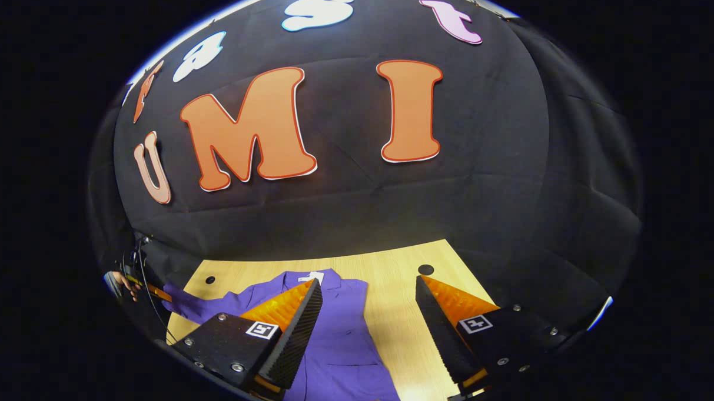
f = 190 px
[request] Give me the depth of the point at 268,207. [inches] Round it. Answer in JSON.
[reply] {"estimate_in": 19}
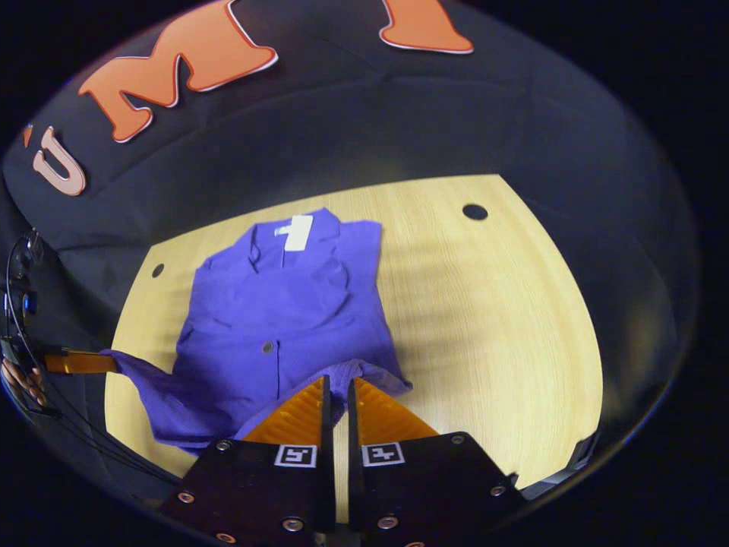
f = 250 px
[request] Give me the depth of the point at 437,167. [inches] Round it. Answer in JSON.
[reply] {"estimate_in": 20}
